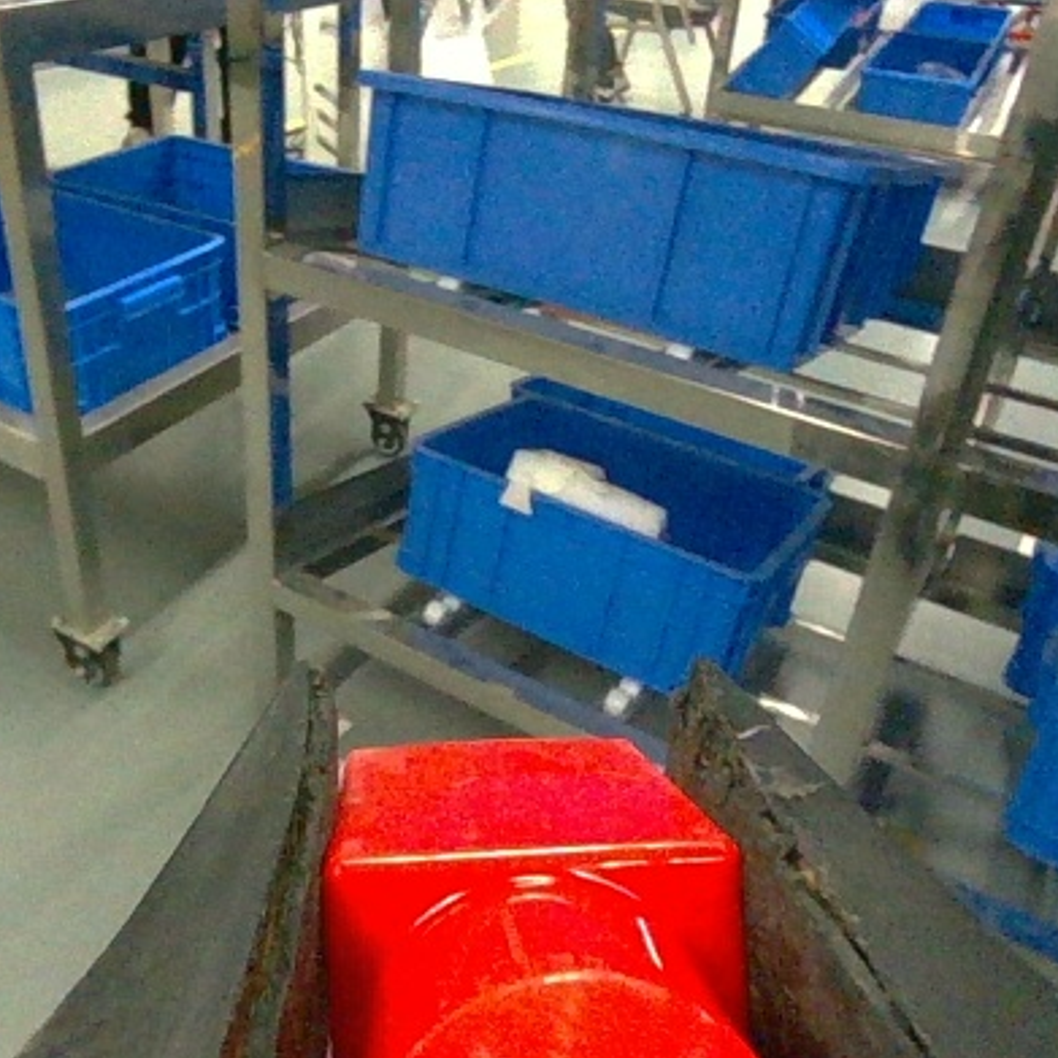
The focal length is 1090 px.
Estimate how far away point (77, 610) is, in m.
1.447
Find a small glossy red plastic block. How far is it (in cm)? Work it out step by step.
Position in the image: (531, 902)
Edge pixels: (323, 906), (742, 906)
Size in the image = 742 − 323 = 419 px
True size ≈ 2.8 cm
Depth = focal length × true size / size in the image = 1090 × 2.8 / 419 = 7.3 cm
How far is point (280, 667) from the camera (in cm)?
136.9
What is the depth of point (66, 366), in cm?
127.5
